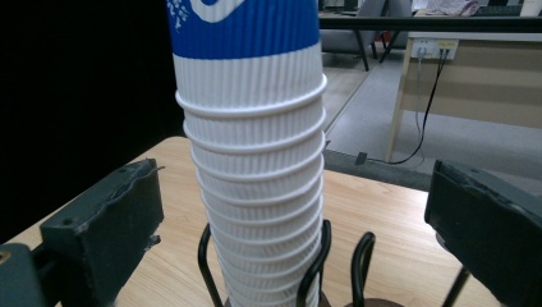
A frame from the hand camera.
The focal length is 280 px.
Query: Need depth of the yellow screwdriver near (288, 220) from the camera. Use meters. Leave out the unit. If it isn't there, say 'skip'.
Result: skip
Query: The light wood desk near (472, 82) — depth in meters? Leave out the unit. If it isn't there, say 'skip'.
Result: 1.2
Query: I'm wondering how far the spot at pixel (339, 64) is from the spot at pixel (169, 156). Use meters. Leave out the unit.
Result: 3.1
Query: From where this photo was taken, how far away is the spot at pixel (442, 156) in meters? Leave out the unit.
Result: 1.6
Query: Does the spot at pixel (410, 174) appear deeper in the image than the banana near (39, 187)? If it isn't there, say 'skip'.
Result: skip
